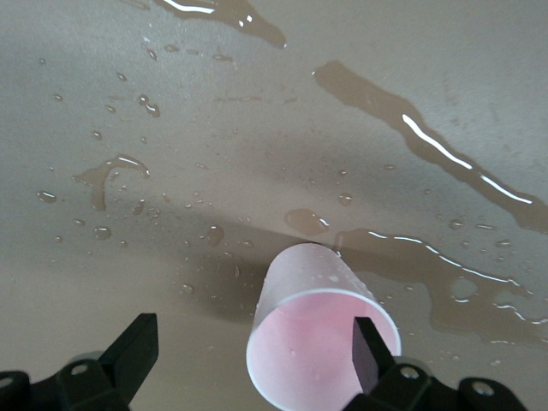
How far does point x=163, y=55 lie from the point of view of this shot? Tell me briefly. It's 0.200 metres away.
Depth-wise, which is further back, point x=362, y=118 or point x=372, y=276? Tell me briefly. Point x=372, y=276 is deeper.
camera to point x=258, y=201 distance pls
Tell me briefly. 0.227 metres or so.
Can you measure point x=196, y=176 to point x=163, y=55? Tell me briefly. 0.077 metres
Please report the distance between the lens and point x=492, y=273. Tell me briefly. 0.246 metres or so.
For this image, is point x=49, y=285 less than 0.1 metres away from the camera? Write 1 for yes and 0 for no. 0
